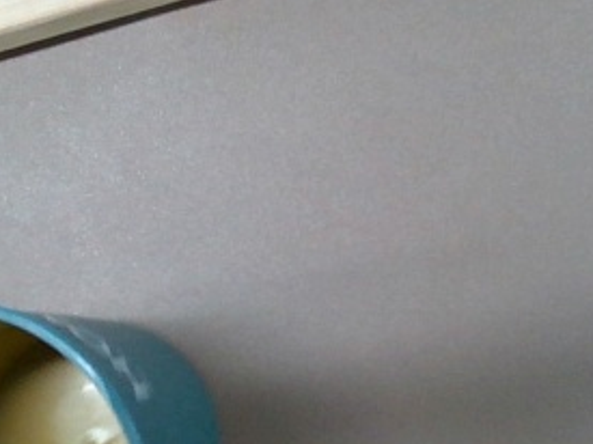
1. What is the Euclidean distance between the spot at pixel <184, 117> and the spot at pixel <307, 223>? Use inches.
~2.0 inches
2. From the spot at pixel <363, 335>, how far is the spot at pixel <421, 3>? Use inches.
~4.0 inches
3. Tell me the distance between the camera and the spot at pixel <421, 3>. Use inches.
~10.3 inches
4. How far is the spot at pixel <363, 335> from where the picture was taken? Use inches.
~10.0 inches
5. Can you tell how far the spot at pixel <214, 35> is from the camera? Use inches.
~10.3 inches
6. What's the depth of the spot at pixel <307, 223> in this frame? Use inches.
~10.1 inches
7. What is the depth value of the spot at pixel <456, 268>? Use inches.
~10.0 inches
